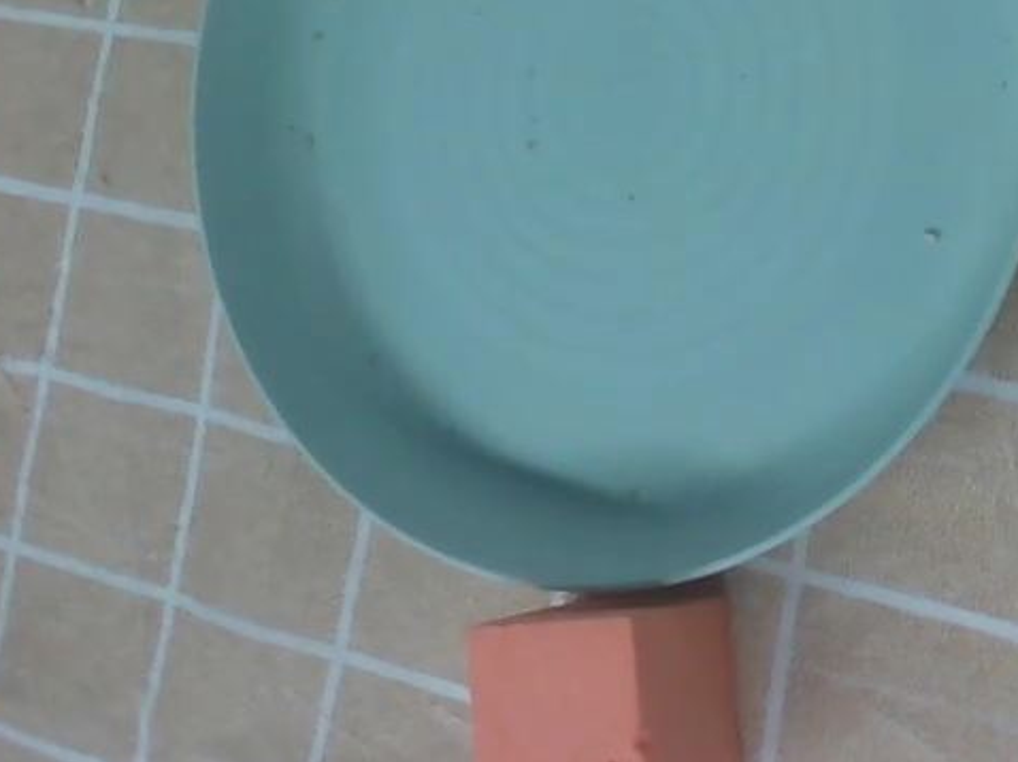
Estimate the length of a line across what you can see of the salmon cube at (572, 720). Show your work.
True span ≈ 4.6 cm
Endpoints: (474, 729), (737, 705)
Apparent span = sqrt((737 - 474)^2 + (729 - 705)^2) = 264 px
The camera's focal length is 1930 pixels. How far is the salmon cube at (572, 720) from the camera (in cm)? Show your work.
Depth = focal length * true span / apparent span = 1930 * 4.6 / 264 = 33.6 cm
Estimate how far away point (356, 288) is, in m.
0.40
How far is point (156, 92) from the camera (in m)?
0.43
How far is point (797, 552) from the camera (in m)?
0.35
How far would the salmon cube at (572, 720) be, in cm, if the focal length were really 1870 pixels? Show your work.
Depth = focal length * true span / apparent span = 1870 * 4.6 / 264 = 32.6 cm
